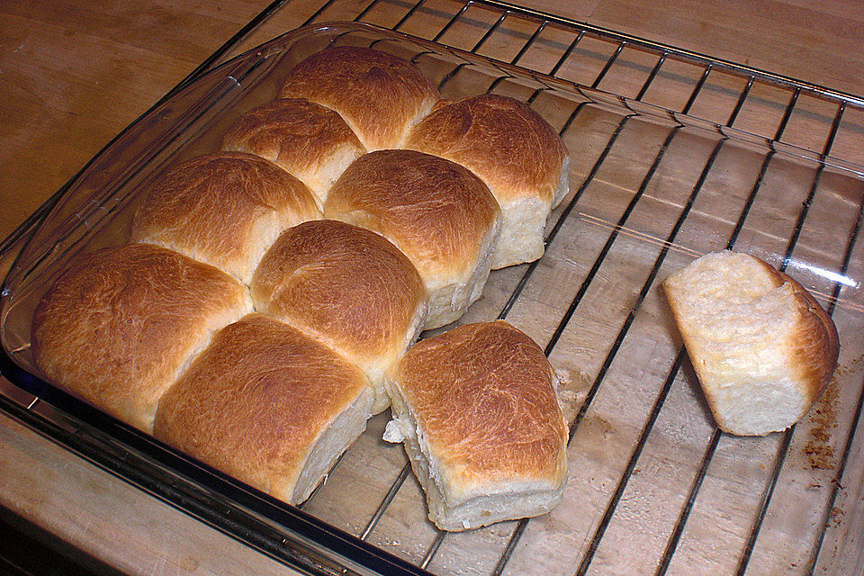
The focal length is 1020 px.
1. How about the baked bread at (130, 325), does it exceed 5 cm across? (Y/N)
Y
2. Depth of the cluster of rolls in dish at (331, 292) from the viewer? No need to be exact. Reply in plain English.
Looks like 38 cm.
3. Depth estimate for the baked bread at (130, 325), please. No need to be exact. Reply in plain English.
The camera is 37 cm from the baked bread at (130, 325).
